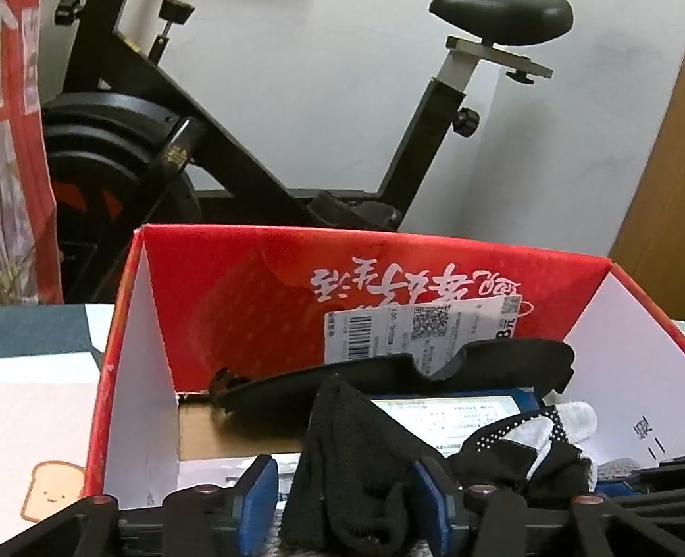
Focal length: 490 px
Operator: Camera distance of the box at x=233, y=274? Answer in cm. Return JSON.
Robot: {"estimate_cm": 25.6}
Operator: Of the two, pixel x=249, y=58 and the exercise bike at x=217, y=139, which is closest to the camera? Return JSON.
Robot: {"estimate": "exercise bike at x=217, y=139"}
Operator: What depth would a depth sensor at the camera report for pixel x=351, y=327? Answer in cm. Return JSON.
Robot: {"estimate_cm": 29.0}
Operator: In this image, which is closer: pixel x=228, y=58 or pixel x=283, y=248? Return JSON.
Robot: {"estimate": "pixel x=283, y=248"}
